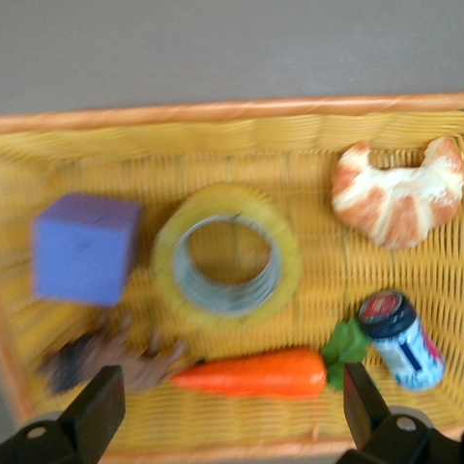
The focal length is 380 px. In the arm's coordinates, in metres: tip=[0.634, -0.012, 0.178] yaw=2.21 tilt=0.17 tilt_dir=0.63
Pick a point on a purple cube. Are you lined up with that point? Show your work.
Purple cube: at (86, 232)
Going straight down, the gripper lands at: (245, 246)
Error right in the image ~ -0.106 m
Error up in the image ~ 0.034 m
Image right, in the arm's axes = (cos(yaw), sin(yaw)) = (cos(2.21), sin(2.21)) = (-0.597, 0.803)
Image up, in the arm's axes = (-sin(yaw), cos(yaw)) = (-0.803, -0.597)
Move = error right * image right + error up * image up = -0.106 * (-0.597, 0.803) + 0.034 * (-0.803, -0.597) = (0.036, -0.105) m
Target = tip + move = (0.634, -0.012) + (0.036, -0.105) = (0.670, -0.117) m
Length of the move = sqrt(0.036**2 + (-0.105)**2) = 0.111 m
Lined up (within 0.02 m)? 0.111 >= 0.02, so no
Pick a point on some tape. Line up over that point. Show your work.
Tape: at (209, 302)
Going straight down, the gripper lands at: (245, 246)
Error right in the image ~ -0.028 m
Error up in the image ~ -0.035 m
Image right, in the arm's axes = (cos(yaw), sin(yaw)) = (cos(2.21), sin(2.21)) = (-0.597, 0.803)
Image up, in the arm's axes = (-sin(yaw), cos(yaw)) = (-0.803, -0.597)
Move = error right * image right + error up * image up = -0.028 * (-0.597, 0.803) + (-0.035) * (-0.803, -0.597) = (0.045, -0.002) m
Target = tip + move = (0.634, -0.012) + (0.045, -0.002) = (0.679, -0.014) m
Length of the move = sqrt(0.045**2 + (-0.002)**2) = 0.045 m
Lined up before moving (within 0.02 m)? 0.045 >= 0.02, so no
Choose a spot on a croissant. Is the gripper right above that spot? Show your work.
Croissant: at (393, 205)
Going straight down, the gripper lands at: (245, 246)
Error right in the image ~ 0.112 m
Error up in the image ~ 0.045 m
Image right, in the arm's axes = (cos(yaw), sin(yaw)) = (cos(2.21), sin(2.21)) = (-0.597, 0.803)
Image up, in the arm's axes = (-sin(yaw), cos(yaw)) = (-0.803, -0.597)
Move = error right * image right + error up * image up = 0.112 * (-0.597, 0.803) + 0.045 * (-0.803, -0.597) = (-0.103, 0.063) m
Target = tip + move = (0.634, -0.012) + (-0.103, 0.063) = (0.531, 0.051) m
Length of the move = sqrt((-0.103)**2 + 0.063**2) = 0.121 m
Lined up (within 0.02 m)? 0.121 >= 0.02, so no
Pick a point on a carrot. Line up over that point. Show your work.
Carrot: at (290, 374)
Going straight down, the gripper lands at: (245, 246)
Error right in the image ~ 0.040 m
Error up in the image ~ -0.112 m
Image right, in the arm's axes = (cos(yaw), sin(yaw)) = (cos(2.21), sin(2.21)) = (-0.597, 0.803)
Image up, in the arm's axes = (-sin(yaw), cos(yaw)) = (-0.803, -0.597)
Move = error right * image right + error up * image up = 0.040 * (-0.597, 0.803) + (-0.112) * (-0.803, -0.597) = (0.066, 0.099) m
Target = tip + move = (0.634, -0.012) + (0.066, 0.099) = (0.700, 0.087) m
Length of the move = sqrt(0.066**2 + 0.099**2) = 0.119 m
Lined up before moving (within 0.02 m)? 0.119 >= 0.02, so no
